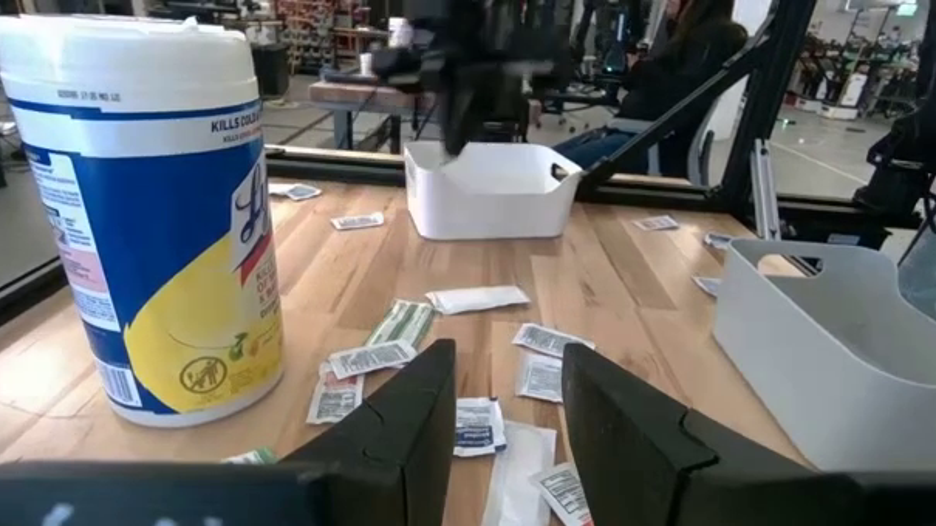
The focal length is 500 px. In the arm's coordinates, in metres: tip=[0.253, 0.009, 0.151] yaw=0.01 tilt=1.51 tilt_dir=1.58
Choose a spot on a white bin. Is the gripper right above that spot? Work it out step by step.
White bin: pixel (850, 362)
Spot straight below the gripper: below the image
Error right in the image ≈ 0.199 m
Error up in the image ≈ 0.138 m
Image right, in the arm's axes = (cos(yaw), sin(yaw)) = (cos(0.01), sin(0.01)) = (1.000, 0.010)
Image up, in the arm's axes = (-sin(yaw), cos(yaw)) = (-0.010, 1.000)
Move = error right × image right + error up × image up = 0.199 × (1.000, 0.010) + 0.138 × (-0.010, 1.000) = (0.198, 0.140) m
Target = tip + move = (0.253, 0.009) + (0.198, 0.140) = (0.451, 0.149) m
Length of the move = √(0.198² + 0.140²) = 0.242 m
Lined up (within 0.02 m)? 0.242 ≥ 0.02, so no
